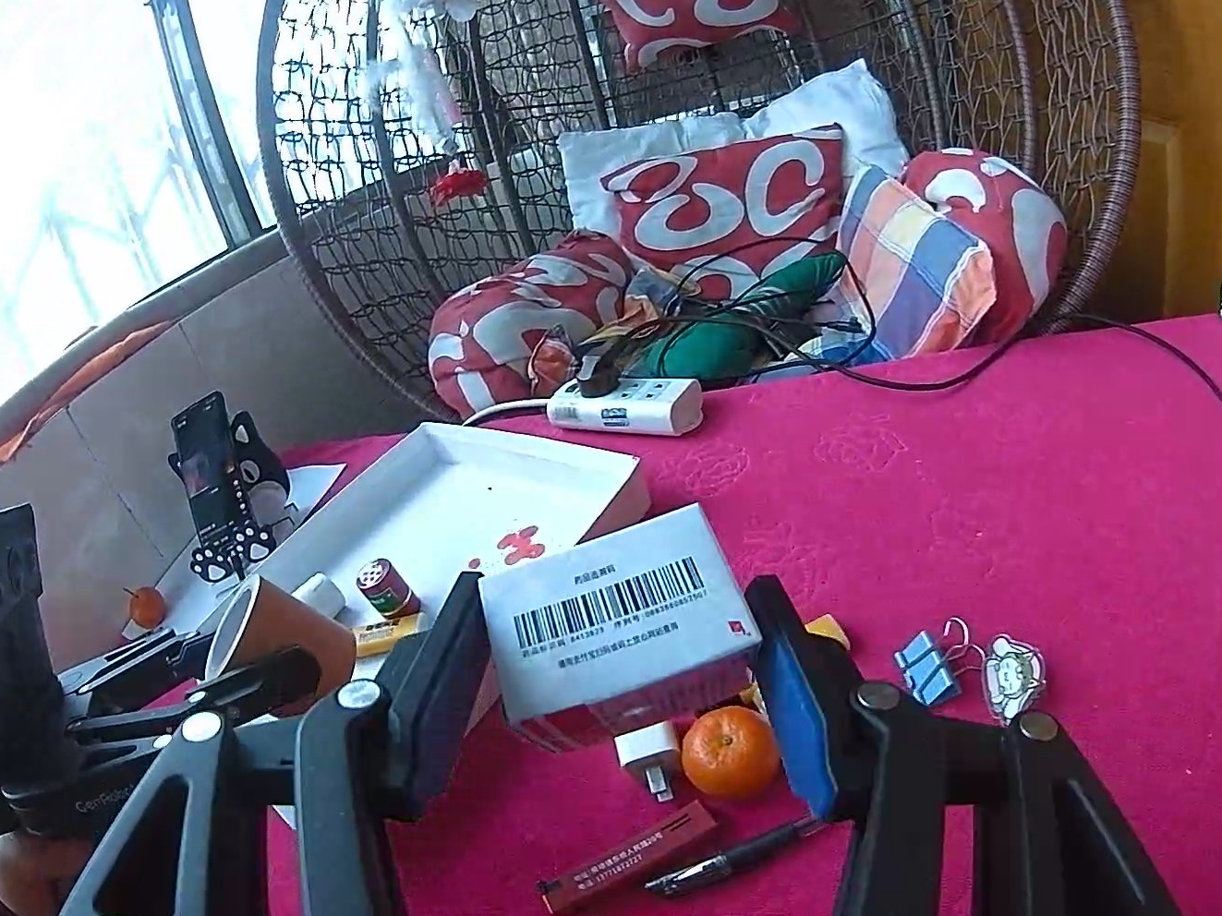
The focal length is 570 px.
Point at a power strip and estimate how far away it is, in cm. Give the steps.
Position in the image: (624, 403)
Opposite edges: (545, 408), (702, 408)
Span in the image = 702 − 545 = 157 px
Real span ≈ 13.6 cm
Depth = focal length × real span ÷ span in the image = 570 × 13.6 ÷ 157 = 49.4 cm
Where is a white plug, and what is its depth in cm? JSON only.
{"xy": [648, 753], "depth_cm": 21.0}
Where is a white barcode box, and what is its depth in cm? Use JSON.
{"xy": [615, 615], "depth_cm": 10.3}
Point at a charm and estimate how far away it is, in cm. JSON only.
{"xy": [1013, 668], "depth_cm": 18.4}
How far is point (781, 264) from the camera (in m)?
0.753
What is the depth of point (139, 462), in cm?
49.0
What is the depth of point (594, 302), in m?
0.691
